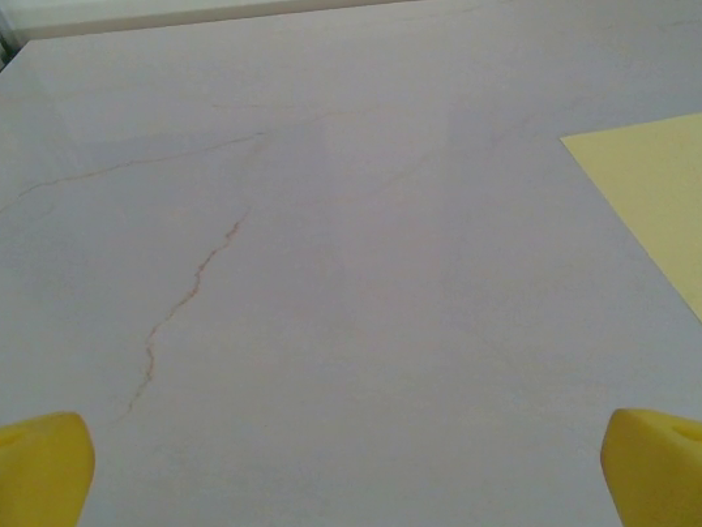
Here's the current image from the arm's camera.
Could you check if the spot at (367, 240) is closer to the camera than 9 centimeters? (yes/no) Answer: No.
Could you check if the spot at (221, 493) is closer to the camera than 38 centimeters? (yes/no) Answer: Yes.
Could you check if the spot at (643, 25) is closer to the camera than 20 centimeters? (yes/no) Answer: No.
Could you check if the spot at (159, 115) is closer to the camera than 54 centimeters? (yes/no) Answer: Yes.
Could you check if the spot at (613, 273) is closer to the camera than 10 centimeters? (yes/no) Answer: No.
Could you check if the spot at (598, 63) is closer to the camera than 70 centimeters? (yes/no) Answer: Yes.
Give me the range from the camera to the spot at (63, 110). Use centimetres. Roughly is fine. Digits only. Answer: 32
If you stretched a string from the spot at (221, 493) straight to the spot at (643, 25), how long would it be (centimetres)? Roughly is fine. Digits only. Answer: 35
